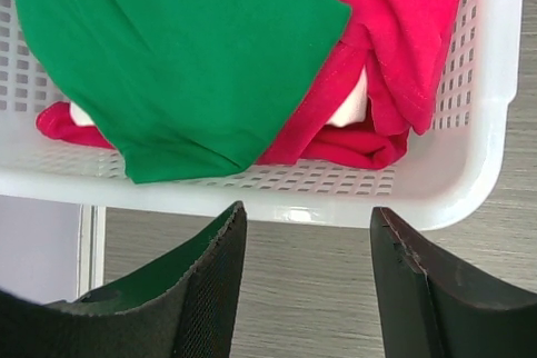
Considering the cloth near [162, 15] and the white basket near [449, 170], the one nearest the gripper tips turns out to be the white basket.
